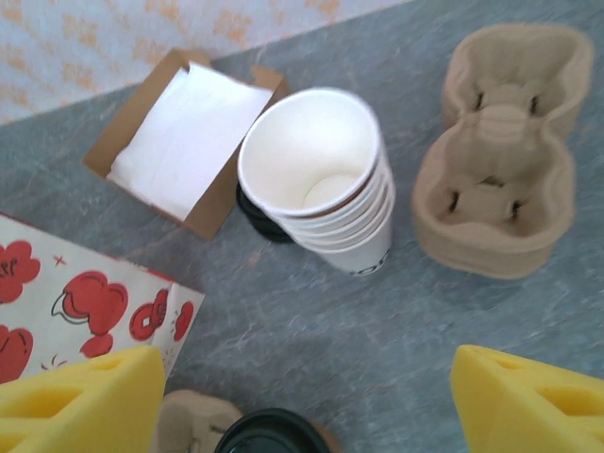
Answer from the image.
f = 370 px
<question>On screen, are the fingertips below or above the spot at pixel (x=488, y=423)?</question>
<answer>above</answer>
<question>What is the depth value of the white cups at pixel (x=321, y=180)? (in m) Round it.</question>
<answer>approx. 0.31 meters</answer>
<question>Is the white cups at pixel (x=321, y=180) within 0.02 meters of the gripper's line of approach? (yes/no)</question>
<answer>no</answer>
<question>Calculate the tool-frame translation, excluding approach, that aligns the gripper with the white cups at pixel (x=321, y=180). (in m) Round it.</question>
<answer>0.01 meters right, then 0.03 meters down</answer>
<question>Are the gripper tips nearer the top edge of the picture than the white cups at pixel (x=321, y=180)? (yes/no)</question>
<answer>no</answer>
